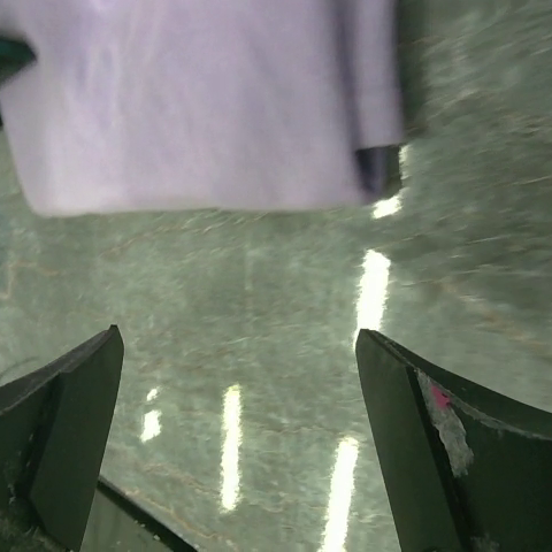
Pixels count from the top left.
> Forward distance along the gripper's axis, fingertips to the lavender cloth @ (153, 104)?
Around 10.8 centimeters.
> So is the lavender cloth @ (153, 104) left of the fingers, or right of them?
Left.
